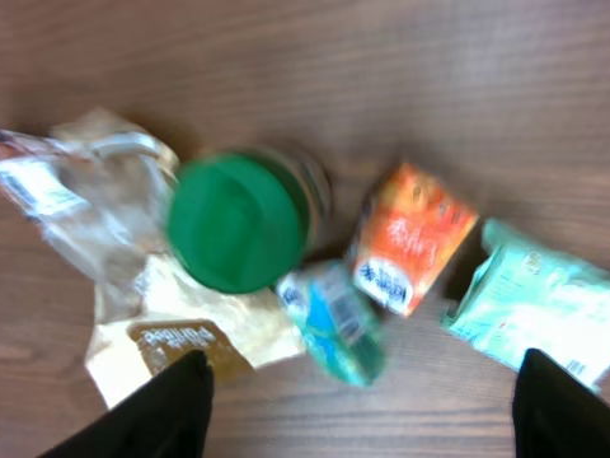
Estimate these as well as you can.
Identify whichever of point column 298, row 191 and point column 238, row 106 lies farther from the camera.
Answer: point column 238, row 106
Identify whichever of point column 18, row 411 and point column 404, row 238 lies farther from the camera.
Answer: point column 18, row 411
Identify whichever of point column 526, row 213 and point column 397, row 416 lies farther from the camera.
Answer: point column 397, row 416
Would you say point column 379, row 83 lies more than 0.14 m from where the camera is? (yes/no)
Answer: yes
What distance separates point column 18, row 411 from point column 404, row 238?
Answer: roughly 0.373 m
